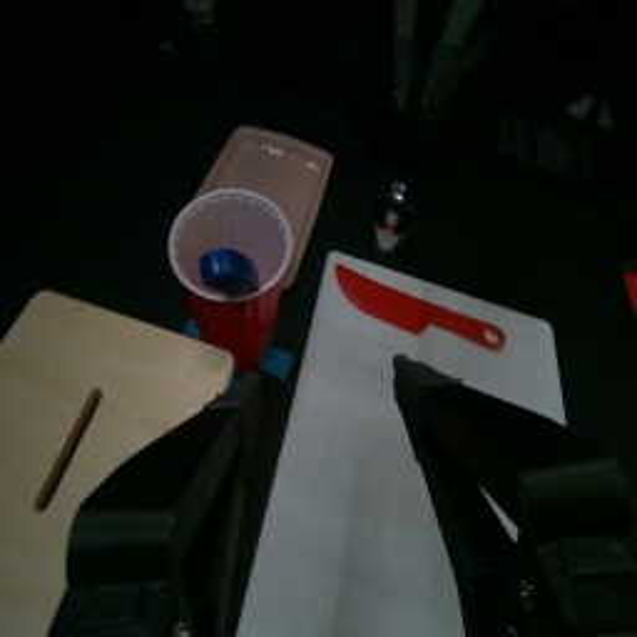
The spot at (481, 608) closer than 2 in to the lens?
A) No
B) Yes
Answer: A
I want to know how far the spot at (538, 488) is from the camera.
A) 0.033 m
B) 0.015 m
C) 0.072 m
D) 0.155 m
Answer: C
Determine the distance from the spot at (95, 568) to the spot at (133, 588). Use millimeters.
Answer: 7 mm
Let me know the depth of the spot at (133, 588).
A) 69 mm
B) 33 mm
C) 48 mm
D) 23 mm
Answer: A
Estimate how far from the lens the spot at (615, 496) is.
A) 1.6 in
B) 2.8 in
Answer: B
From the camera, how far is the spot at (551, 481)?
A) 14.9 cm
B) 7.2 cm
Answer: B
